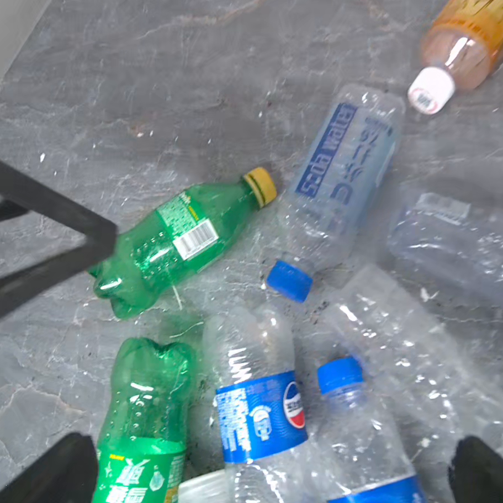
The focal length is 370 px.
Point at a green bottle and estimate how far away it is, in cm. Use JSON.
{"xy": [191, 229], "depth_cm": 28.4}
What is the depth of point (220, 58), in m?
0.412
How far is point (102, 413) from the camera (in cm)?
31.5
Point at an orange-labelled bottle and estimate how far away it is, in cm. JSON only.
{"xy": [467, 40], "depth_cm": 27.9}
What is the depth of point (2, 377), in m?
0.352
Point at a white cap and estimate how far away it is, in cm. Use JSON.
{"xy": [430, 91], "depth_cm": 28.9}
